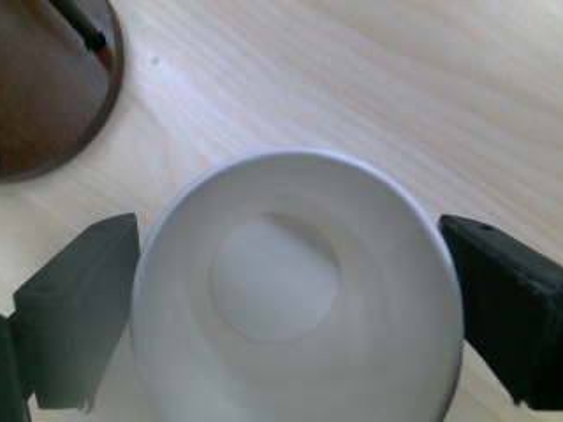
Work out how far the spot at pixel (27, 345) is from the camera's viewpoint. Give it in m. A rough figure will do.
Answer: Around 0.06 metres.
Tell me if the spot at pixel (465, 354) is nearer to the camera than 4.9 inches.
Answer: No.
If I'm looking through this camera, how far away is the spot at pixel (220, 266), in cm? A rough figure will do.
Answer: Around 16 centimetres.
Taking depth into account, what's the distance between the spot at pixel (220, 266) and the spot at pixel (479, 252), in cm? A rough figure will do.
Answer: Around 10 centimetres.
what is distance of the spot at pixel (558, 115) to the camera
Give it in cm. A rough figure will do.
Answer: Around 17 centimetres.
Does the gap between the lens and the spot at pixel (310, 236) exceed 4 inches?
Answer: Yes.
